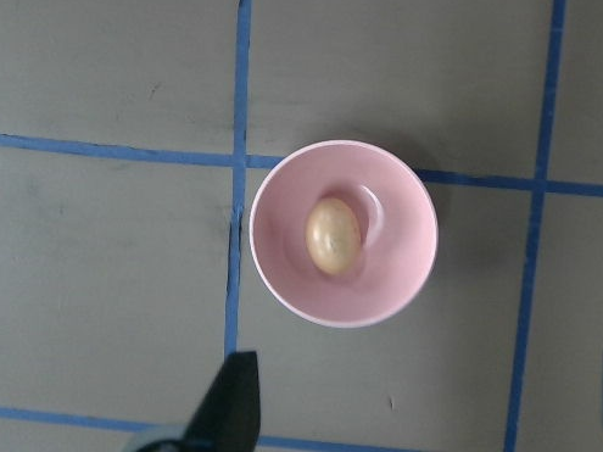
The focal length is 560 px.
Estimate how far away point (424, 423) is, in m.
0.48
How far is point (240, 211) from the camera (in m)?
0.47
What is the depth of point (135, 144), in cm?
46.5
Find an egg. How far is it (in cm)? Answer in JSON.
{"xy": [333, 235], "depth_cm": 44.9}
